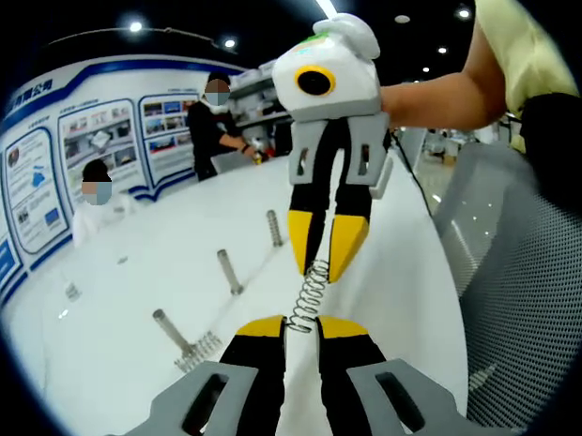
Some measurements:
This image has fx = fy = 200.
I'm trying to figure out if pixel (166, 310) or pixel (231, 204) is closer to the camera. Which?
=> Pixel (166, 310)
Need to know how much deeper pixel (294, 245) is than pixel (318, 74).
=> About 0.04 metres
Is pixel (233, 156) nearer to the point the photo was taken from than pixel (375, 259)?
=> No
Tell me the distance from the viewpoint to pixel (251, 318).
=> About 0.18 metres
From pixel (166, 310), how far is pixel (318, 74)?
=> About 0.29 metres
